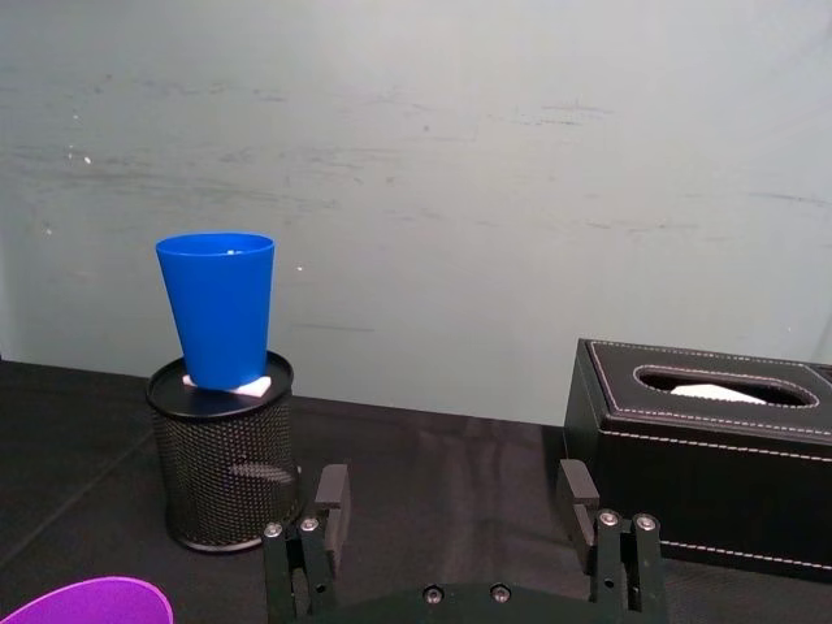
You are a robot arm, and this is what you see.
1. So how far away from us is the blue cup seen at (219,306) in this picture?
26.7 centimeters
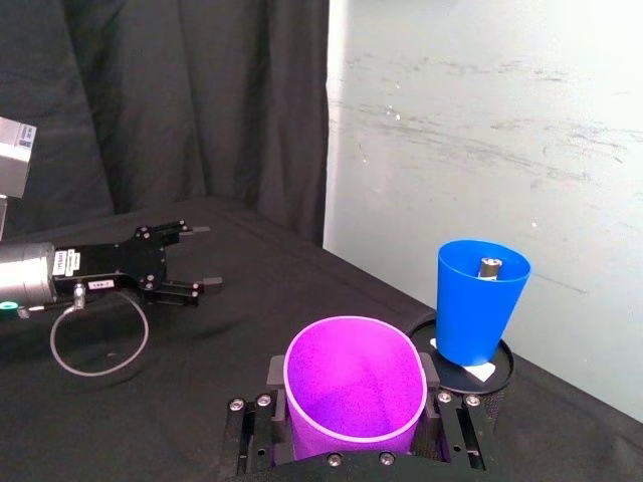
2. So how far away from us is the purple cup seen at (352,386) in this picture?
16.8 centimeters
